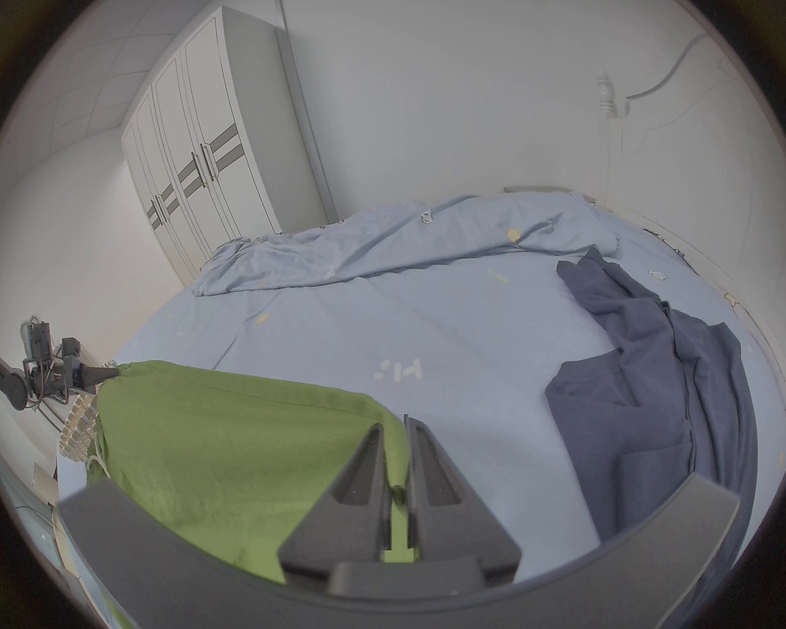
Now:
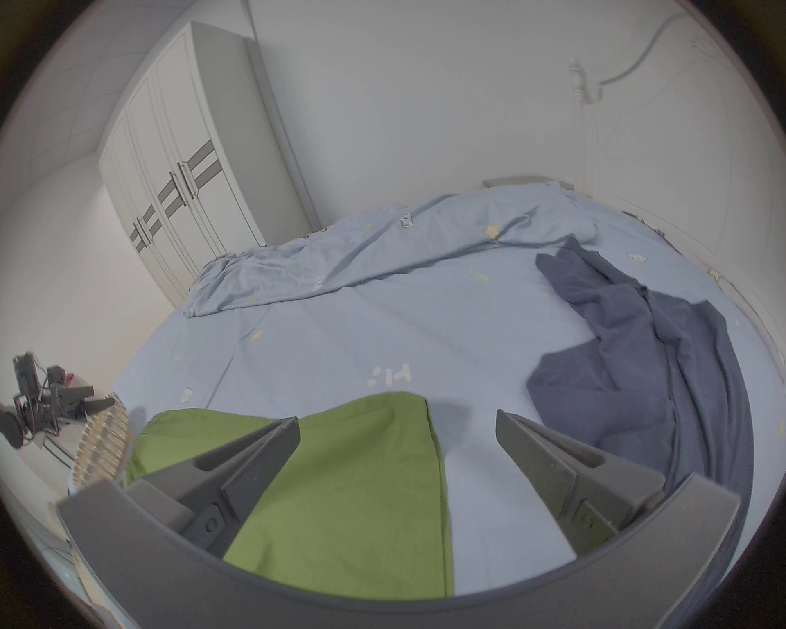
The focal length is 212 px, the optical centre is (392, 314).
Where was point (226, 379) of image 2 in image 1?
[227, 359]
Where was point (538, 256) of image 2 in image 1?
[560, 263]
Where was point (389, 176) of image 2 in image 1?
[410, 174]
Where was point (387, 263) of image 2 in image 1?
[403, 256]
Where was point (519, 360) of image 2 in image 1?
[537, 366]
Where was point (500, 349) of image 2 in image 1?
[518, 353]
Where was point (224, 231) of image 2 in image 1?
[241, 215]
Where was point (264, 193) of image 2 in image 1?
[284, 181]
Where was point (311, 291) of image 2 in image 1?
[323, 279]
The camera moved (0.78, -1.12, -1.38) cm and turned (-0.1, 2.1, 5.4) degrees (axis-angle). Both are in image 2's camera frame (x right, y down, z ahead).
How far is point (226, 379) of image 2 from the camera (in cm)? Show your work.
Same point in image 1: (227, 359)
Lens distortion: too large to triangulate
Depth ≈ 30.1 cm
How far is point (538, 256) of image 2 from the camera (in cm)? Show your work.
Same point in image 1: (560, 263)
Lens distortion: too large to triangulate
Depth ≈ 31.7 cm
